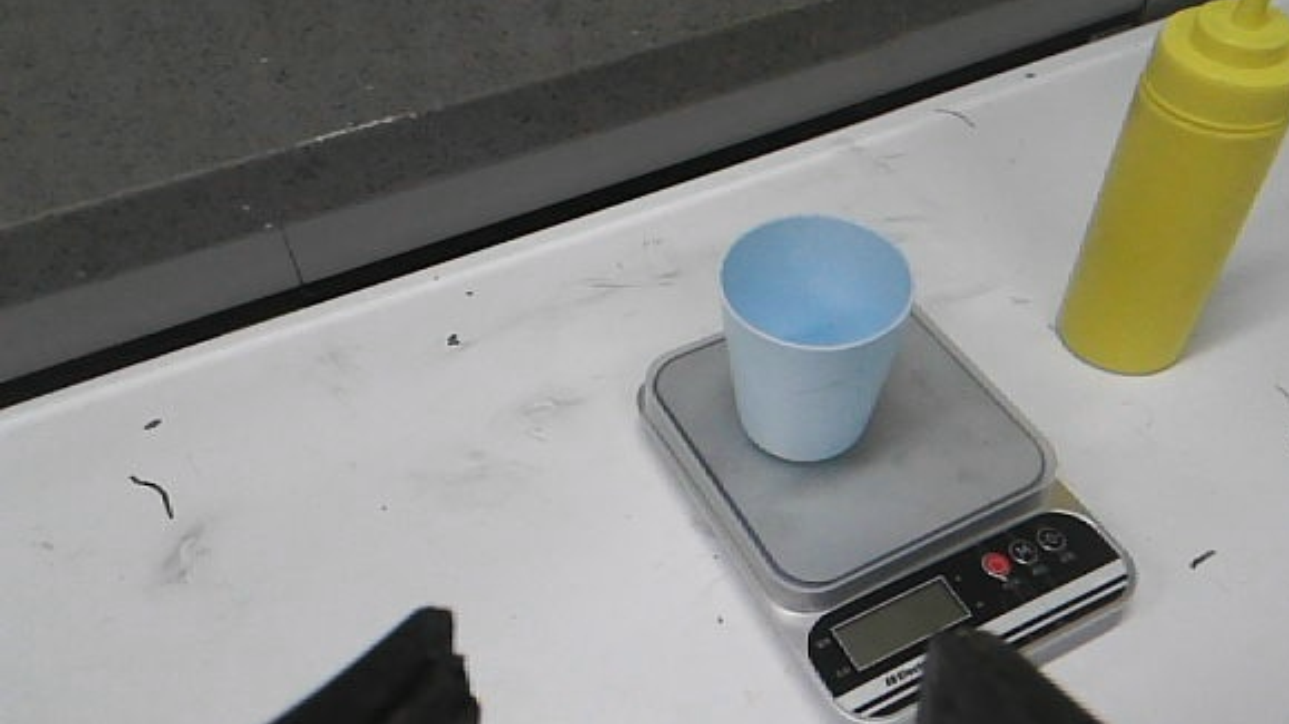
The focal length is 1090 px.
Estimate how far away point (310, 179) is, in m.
0.526
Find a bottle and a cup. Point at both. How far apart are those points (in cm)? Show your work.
Bottle: at (1230, 70), depth: about 42.7 cm
Cup: at (818, 288), depth: about 45.4 cm
Offset in the image plane: about 17.6 cm
Depth offset = 45.4 - 42.7 = 2.7 cm
Distance = sqrt(offset in the image plane^2 + depth offset^2) = sqrt(17.6^2 + 2.7^2) = 17.8 cm
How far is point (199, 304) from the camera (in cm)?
55.7
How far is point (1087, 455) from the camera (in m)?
0.516
